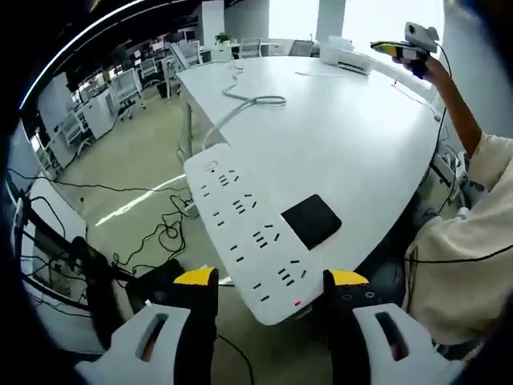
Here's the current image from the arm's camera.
Hey, the place where the white power strip at (248,241) is: how would the flat black rectangle at (310,220) have to move to get there, in the camera's left/right, up/down and forward/back?
A: left by 63 mm, down by 15 mm, back by 26 mm
B: right by 63 mm, down by 15 mm, back by 26 mm

A

Is the white power strip at (248,241) narrower than 42 mm or not?
A: Yes
B: No

B

